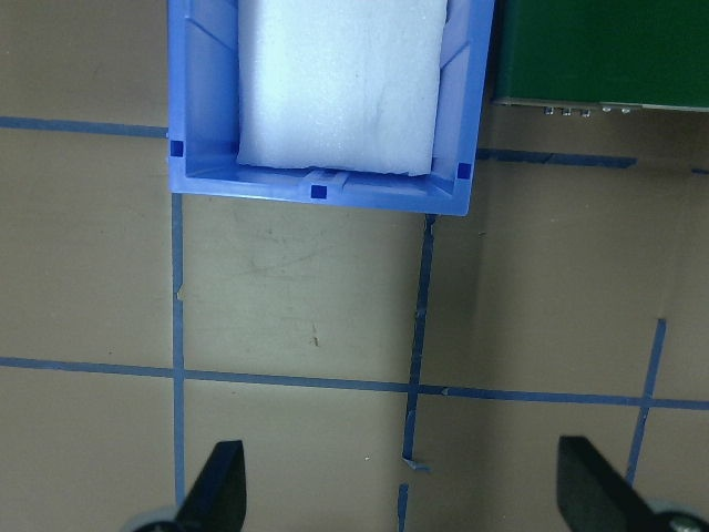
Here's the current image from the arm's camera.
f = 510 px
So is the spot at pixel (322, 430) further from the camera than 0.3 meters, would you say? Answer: yes
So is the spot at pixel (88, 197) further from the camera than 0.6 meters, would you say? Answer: no
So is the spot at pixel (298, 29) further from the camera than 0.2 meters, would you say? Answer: yes
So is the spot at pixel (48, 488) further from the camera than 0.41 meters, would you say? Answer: yes
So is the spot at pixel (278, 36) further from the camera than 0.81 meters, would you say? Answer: no
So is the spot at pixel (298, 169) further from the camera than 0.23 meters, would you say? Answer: yes
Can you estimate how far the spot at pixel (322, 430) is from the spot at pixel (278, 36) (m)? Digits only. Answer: 0.375
